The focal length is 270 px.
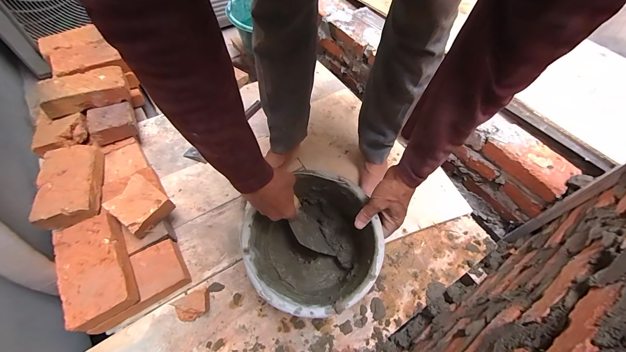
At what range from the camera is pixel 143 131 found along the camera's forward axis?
2.611ft

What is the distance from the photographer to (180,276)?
0.56 metres

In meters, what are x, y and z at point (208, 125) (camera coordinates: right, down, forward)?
(-0.117, -0.057, 0.304)

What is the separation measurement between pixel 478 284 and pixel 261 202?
0.55m

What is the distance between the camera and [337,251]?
1.875ft

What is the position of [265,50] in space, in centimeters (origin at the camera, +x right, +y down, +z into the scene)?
(-8.5, -22.6, 48.9)

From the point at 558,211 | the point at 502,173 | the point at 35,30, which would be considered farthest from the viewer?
the point at 35,30

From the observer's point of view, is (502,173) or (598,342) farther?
(502,173)

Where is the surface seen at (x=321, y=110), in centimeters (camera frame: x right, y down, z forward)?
(2.8, -21.5, 89.6)

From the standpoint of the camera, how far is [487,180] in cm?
74.1

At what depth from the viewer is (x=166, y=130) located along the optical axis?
2.692ft

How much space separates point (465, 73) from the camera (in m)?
0.28

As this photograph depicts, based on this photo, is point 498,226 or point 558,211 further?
point 498,226

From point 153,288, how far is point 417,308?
0.55 metres

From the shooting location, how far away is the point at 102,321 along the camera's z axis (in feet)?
1.63

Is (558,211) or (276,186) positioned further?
(558,211)

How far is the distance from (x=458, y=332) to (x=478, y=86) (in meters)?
0.39

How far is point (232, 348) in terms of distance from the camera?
533 mm

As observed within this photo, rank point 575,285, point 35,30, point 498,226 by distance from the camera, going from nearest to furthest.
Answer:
1. point 575,285
2. point 498,226
3. point 35,30

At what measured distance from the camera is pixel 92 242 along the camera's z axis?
52.4 centimetres

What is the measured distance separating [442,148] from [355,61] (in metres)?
0.70

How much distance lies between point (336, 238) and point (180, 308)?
0.34 meters

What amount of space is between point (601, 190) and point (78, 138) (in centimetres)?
112.9
